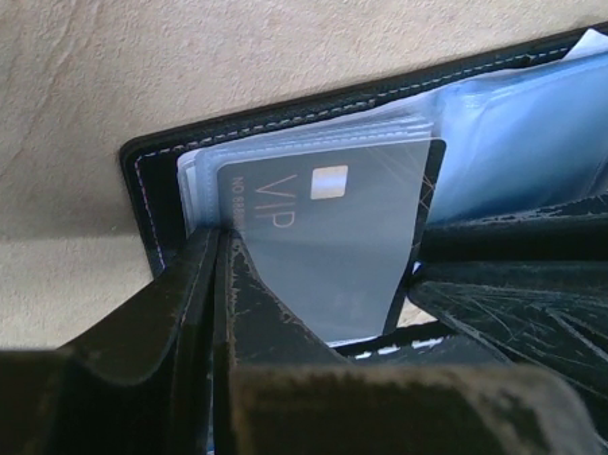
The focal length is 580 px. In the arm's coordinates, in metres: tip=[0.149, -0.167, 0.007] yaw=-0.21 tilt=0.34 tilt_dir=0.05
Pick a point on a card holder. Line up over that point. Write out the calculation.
Card holder: pixel (150, 152)
Where the gripper would land: (211, 223)
Error right in the image ~ -0.014 m
Error up in the image ~ 0.033 m
Image right, in the arm's axes = (cos(yaw), sin(yaw)) = (cos(-0.21), sin(-0.21)) = (0.978, -0.208)
Image up, in the arm's axes = (-sin(yaw), cos(yaw)) = (0.208, 0.978)
Move = error right * image right + error up * image up = -0.014 * (0.978, -0.208) + 0.033 * (0.208, 0.978) = (-0.007, 0.035) m
Goal = tip + move = (0.149, -0.167) + (-0.007, 0.035) = (0.142, -0.132) m
Distance to move = sqrt((-0.007)**2 + 0.035**2) = 0.036 m
Lined up already (within 0.02 m)? 0.036 >= 0.02, so no
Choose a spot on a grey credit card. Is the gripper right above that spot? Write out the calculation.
Grey credit card: pixel (325, 207)
Where the gripper would land: (211, 223)
Error right in the image ~ 0.027 m
Error up in the image ~ 0.007 m
Image right, in the arm's axes = (cos(yaw), sin(yaw)) = (cos(-0.21), sin(-0.21)) = (0.978, -0.208)
Image up, in the arm's axes = (-sin(yaw), cos(yaw)) = (0.208, 0.978)
Move = error right * image right + error up * image up = 0.027 * (0.978, -0.208) + 0.007 * (0.208, 0.978) = (0.028, 0.001) m
Goal = tip + move = (0.149, -0.167) + (0.028, 0.001) = (0.177, -0.166) m
Distance to move = sqrt(0.028**2 + 0.001**2) = 0.028 m
Lined up (within 0.02 m)? 0.028 >= 0.02, so no
